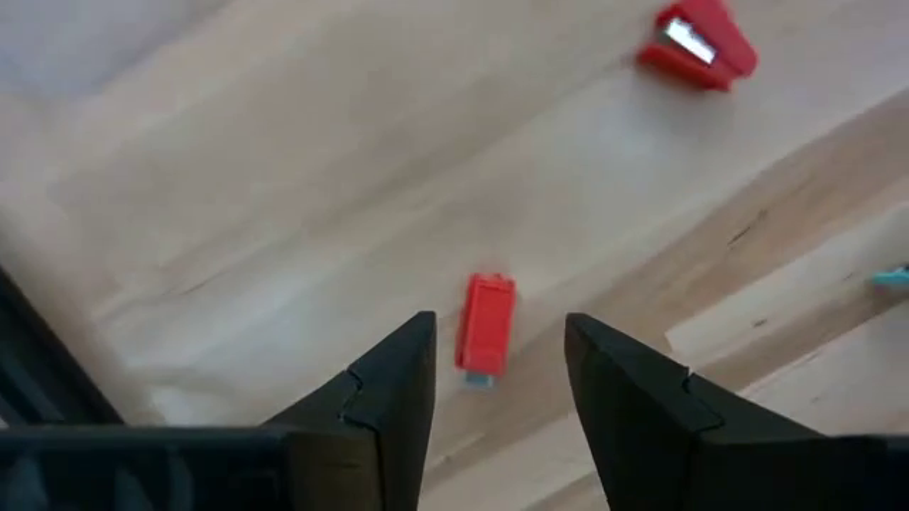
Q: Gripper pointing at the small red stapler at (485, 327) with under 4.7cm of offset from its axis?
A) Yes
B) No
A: A) Yes
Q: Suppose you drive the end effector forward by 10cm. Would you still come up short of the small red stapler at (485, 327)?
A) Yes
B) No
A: B) No
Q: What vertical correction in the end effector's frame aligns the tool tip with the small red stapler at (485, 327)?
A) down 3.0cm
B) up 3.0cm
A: A) down 3.0cm
